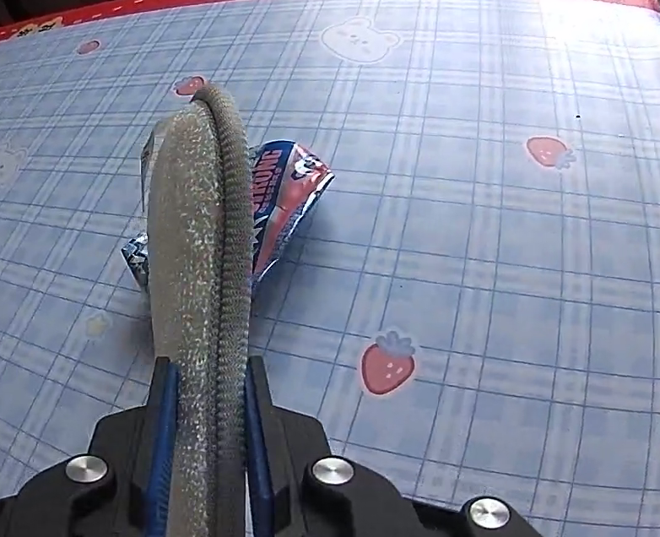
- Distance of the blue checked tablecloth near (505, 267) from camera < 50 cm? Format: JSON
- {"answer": true}
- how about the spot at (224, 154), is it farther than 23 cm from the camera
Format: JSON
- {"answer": false}
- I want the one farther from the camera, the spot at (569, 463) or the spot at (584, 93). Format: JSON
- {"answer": "spot at (584, 93)"}
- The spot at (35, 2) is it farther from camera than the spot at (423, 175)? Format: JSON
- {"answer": true}
